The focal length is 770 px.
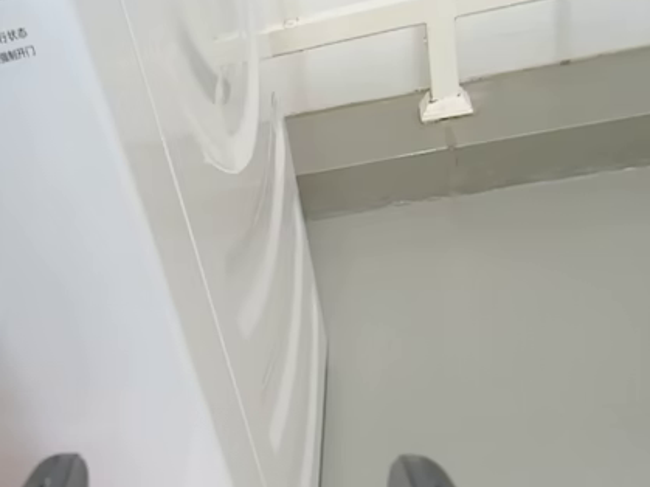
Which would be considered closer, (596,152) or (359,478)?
(359,478)

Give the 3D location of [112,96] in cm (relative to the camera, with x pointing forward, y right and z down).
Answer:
(28.7, -8.0, -5.5)

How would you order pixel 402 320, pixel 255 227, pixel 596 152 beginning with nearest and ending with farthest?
pixel 255 227, pixel 402 320, pixel 596 152

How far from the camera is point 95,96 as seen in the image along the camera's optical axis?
27.8 centimetres

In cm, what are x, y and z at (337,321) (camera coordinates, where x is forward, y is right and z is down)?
(86.9, 1.3, 8.9)

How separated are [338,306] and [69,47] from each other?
0.653m

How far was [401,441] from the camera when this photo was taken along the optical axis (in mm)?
687

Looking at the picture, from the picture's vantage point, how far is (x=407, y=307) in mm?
872

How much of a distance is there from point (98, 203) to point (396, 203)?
2.597ft

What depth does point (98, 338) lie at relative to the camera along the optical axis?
0.328 meters

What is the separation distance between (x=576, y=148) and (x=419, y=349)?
0.394m

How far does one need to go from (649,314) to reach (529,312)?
0.110 meters

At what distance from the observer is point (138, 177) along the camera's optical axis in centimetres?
30.0

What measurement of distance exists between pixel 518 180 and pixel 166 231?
802 millimetres

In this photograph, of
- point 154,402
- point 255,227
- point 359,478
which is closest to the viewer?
point 154,402

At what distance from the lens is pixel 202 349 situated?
0.353 meters

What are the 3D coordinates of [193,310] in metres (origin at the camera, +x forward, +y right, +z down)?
(0.346, -0.061, 0.031)

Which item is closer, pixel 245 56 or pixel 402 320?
pixel 245 56

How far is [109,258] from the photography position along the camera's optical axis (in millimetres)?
308

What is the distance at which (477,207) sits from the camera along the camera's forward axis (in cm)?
103.2

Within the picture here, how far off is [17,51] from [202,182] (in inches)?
5.47

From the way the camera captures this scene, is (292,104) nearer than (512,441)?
No

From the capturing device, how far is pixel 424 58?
1123 mm
